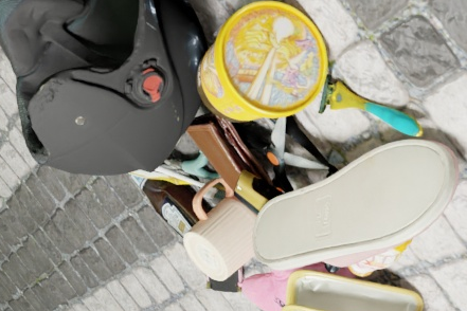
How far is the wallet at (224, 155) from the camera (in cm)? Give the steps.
Opposite edges: (212, 114), (266, 184)
Actual size ≈ 10.8 cm
Size in the image = √((266 − 212)² + (184 − 114)²) = 88 px
Focal length ≈ 970 px
Distance = focal length × actual size / size in the image = 970 × 10.8 / 88 = 119.0 cm
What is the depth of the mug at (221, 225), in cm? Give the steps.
Opposite edges: (219, 179), (219, 281)
Actual size ≈ 13.2 cm
Size in the image = 281 − 179 = 102 px
Distance = focal length × actual size / size in the image = 970 × 13.2 / 102 = 125.5 cm
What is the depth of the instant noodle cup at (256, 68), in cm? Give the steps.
Opposite edges: (198, 66), (329, 65)
Actual size ≈ 13.7 cm
Size in the image = √((329 − 198)² + (66 − 65)²) = 131 px
Distance = focal length × actual size / size in the image = 970 × 13.7 / 131 = 101.4 cm
